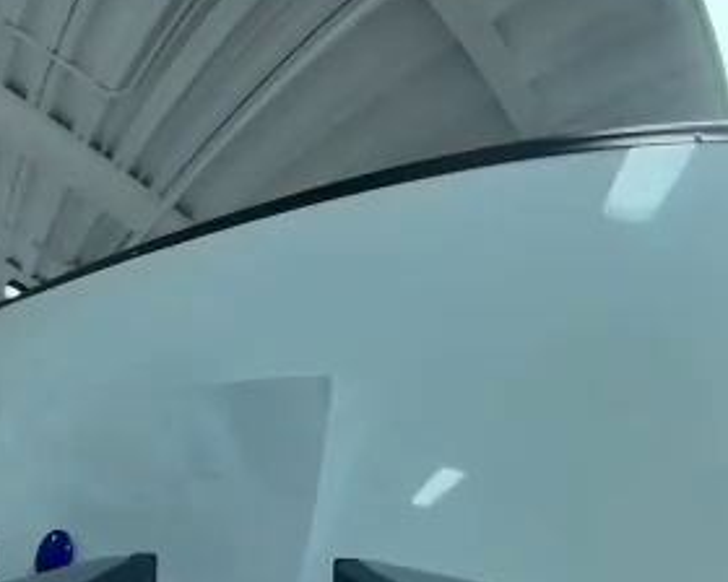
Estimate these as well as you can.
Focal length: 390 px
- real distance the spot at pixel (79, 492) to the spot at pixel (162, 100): 160 cm.
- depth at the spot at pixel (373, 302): 21 cm.
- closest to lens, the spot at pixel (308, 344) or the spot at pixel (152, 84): The spot at pixel (308, 344).
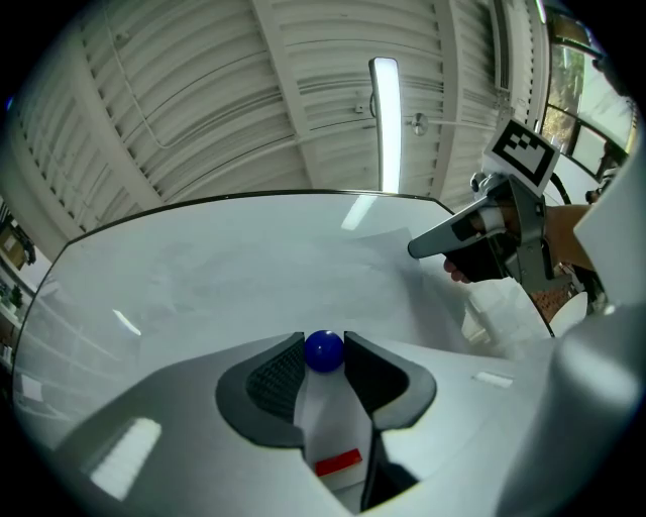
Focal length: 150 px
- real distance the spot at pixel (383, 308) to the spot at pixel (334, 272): 6 cm.
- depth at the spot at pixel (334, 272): 16 cm.
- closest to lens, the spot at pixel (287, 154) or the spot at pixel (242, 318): The spot at pixel (242, 318).
